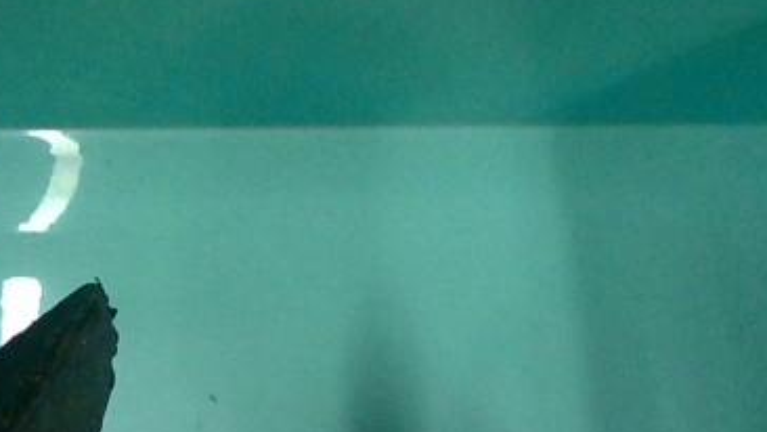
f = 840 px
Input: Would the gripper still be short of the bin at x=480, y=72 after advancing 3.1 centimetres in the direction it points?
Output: yes
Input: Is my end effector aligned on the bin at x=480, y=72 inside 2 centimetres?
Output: yes
